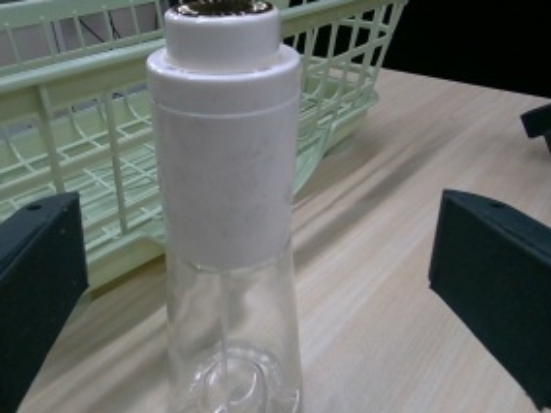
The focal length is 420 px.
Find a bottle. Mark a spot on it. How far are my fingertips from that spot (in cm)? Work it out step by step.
Where the fingertips would meet: at (260, 208), depth ≈ 11.4 cm
Bottle: at (224, 68), depth ≈ 10.5 cm
Ahead = object depth - fingertip depth = 10.5 - 11.4 = -0.9 cm
Right of the fingertips ≈ -1.0 cm
Down from the fingertips ≈ -3.5 cm
Straight-line distance = sqrt(ahead^2 + right^2 + down^2) = sqrt((-0.9)^2 + (-1.0)^2 + (-3.5)^2) = 3.7 cm
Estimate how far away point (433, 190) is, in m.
0.349
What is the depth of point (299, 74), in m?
0.116
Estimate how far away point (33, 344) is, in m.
0.077
